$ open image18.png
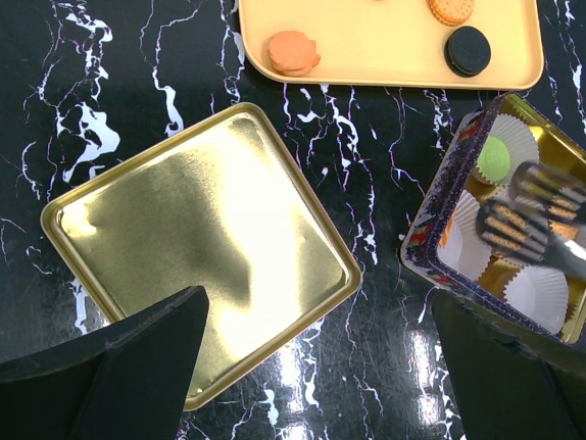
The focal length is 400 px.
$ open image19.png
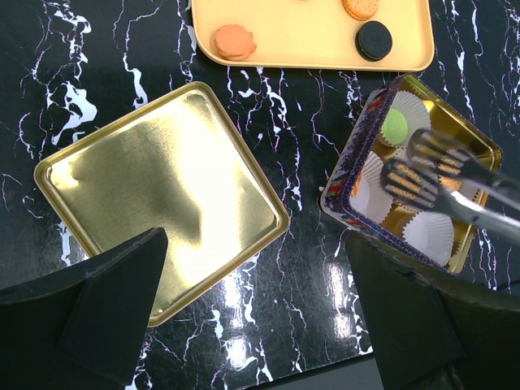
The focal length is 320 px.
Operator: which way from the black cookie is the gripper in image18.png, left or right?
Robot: Left.
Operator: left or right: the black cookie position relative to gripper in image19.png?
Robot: Right.
